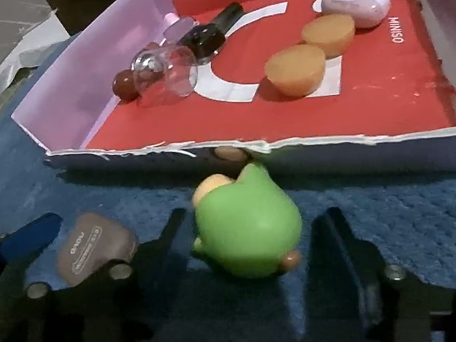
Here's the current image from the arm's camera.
If they were matching objects, which would take up more pixels in this wrist-camera shot, the green frog toy or the red ball? Answer: the green frog toy
From the camera's view, which side of the red ball should you push, left or right, to slide it away from the dark bottle at (209, 36)? Answer: right
Approaching the green frog toy to sweep it apart from the red ball: come at it from the right or left, in camera terms? Answer: left
Suppose a cable pulls the green frog toy and the dark bottle at (209, 36) toward the lens at the same speed. Does the dark bottle at (209, 36) arrive first? Answer: no
